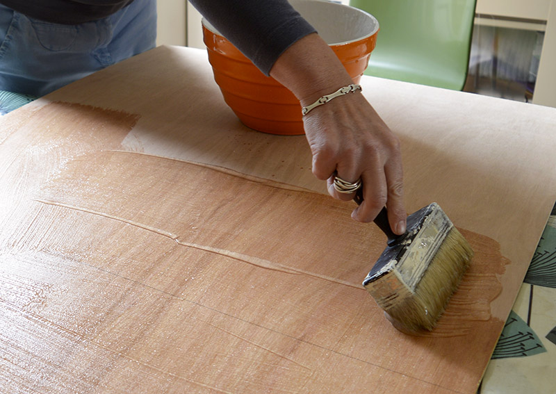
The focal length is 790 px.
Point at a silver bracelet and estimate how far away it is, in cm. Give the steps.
Pixel: (331, 96)
Edge pixels: (301, 111), (360, 85)
Size in the image = √((360 − 301)² + (111 − 85)²) = 64 px
Real size ≈ 6.2 cm
Depth = focal length × real size / size in the image = 790 × 6.2 / 64 = 76.5 cm
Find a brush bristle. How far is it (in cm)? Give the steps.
Pixel: (434, 285)
Edge pixels: (406, 327), (465, 240)
Size in the image = √((465 − 406)² + (327 − 240)²) = 105 px
Real size ≈ 9.4 cm
Depth = focal length × real size / size in the image = 790 × 9.4 / 105 = 70.7 cm
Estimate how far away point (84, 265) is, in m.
0.75
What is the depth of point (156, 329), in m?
0.68
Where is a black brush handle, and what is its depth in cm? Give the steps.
Pixel: (379, 219)
Edge pixels: (357, 190), (395, 240)
Size in the image = √((395 − 357)² + (240 − 190)²) = 63 px
Real size ≈ 5.9 cm
Depth = focal length × real size / size in the image = 790 × 5.9 / 63 = 74.0 cm
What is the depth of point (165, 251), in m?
0.77
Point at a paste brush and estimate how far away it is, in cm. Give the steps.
Pixel: (418, 267)
Edge pixels: (402, 330), (434, 202)
Size in the image = √((434 − 402)² + (330 − 202)²) = 132 px
Real size ≈ 11.7 cm
Depth = focal length × real size / size in the image = 790 × 11.7 / 132 = 70.0 cm
